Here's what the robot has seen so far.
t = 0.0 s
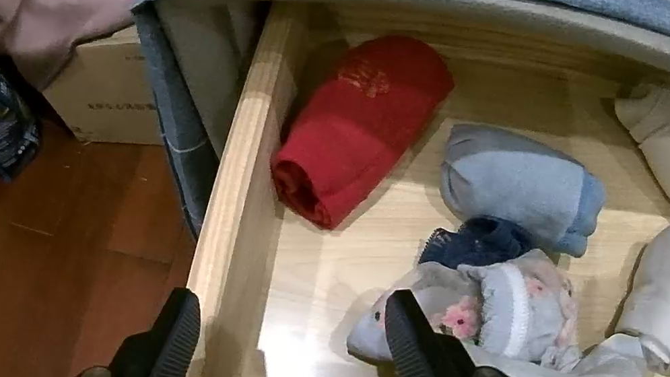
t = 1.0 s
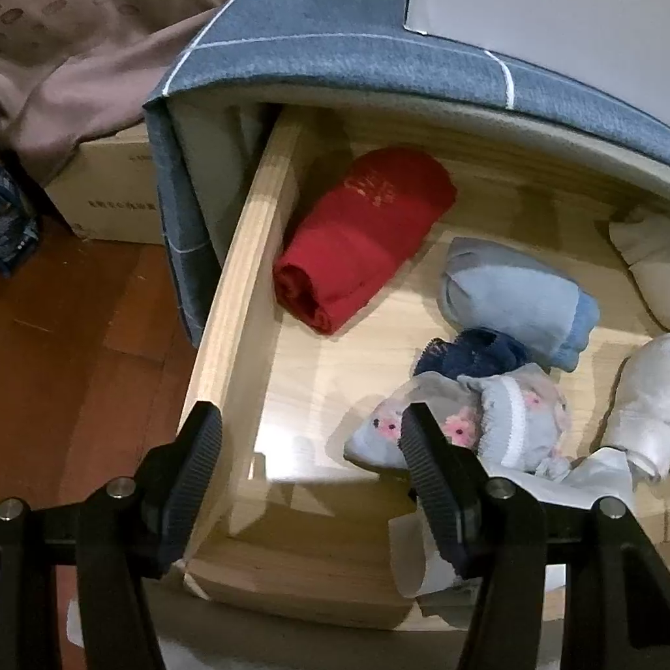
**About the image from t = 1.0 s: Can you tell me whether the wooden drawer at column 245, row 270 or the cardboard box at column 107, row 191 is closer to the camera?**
the wooden drawer

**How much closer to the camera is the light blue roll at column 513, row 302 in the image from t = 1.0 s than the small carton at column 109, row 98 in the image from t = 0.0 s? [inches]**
14.2 in

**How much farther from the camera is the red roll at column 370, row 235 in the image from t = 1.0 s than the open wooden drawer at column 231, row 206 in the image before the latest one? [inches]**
1.5 in

